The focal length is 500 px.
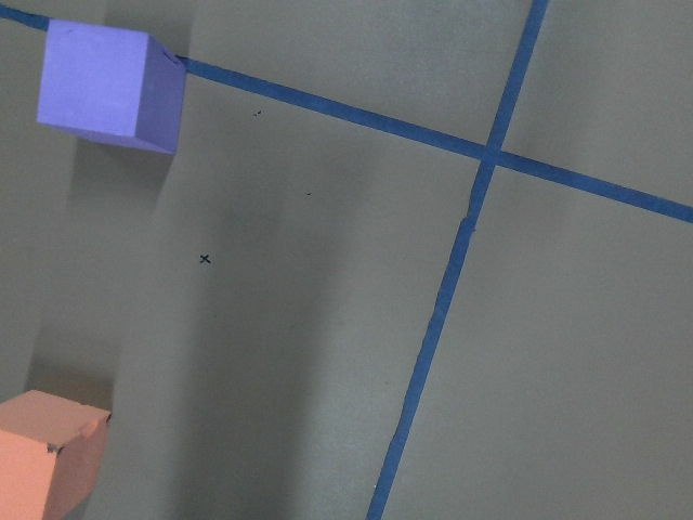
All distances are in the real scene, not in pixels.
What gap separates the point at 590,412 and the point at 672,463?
67 mm

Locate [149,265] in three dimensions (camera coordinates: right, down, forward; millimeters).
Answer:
(-138, 5, 348)

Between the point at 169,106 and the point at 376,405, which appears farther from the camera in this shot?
the point at 376,405

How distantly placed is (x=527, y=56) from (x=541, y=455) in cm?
26.9

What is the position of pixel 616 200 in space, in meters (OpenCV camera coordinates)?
(0.179, -0.038, 0.333)

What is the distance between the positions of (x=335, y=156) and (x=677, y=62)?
0.233 meters

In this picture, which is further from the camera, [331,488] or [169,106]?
[331,488]

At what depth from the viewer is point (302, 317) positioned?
0.346 meters

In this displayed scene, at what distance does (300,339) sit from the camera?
346 mm

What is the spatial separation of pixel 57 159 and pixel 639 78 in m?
0.397

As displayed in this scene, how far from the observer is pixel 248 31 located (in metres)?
0.338

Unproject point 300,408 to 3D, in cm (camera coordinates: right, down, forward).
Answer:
(-3.3, 10.5, 34.9)

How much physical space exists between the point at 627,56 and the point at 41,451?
43.8 centimetres

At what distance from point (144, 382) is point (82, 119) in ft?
0.591

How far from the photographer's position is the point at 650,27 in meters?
0.327

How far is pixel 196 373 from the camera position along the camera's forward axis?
0.351 m

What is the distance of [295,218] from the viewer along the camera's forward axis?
342 millimetres

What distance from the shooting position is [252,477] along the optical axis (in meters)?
0.352

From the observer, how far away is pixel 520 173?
335mm

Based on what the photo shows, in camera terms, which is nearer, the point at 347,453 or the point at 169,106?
the point at 169,106

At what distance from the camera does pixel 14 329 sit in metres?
0.355
